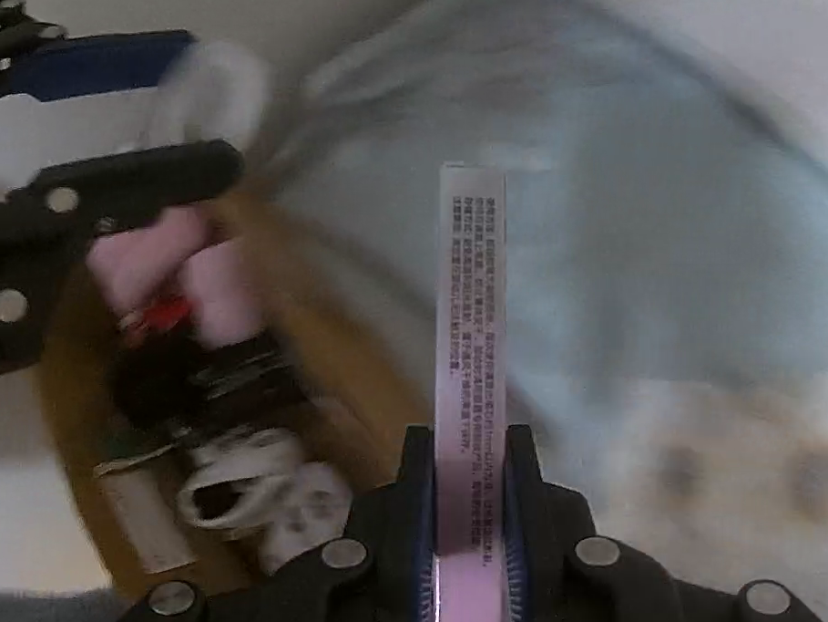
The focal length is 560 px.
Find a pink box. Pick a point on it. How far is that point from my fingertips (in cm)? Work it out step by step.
Where the fingertips would meet: at (466, 447), depth ≈ 12.9 cm
Pink box: at (469, 455), depth ≈ 10.9 cm
Ahead = object depth - fingertip depth = 10.9 - 12.9 = -2.0 cm
Right of the fingertips ≈ 0.0 cm
Down from the fingertips ≈ -0.4 cm
Total distance = √(ahead² + right² + down²) = √((-2.0)² + 0.0² + (-0.4)²) = 2.0 cm
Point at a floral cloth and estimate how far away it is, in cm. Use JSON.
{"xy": [647, 245], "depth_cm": 31.6}
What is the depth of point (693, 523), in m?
0.27
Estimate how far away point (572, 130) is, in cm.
34.9
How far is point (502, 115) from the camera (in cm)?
36.1
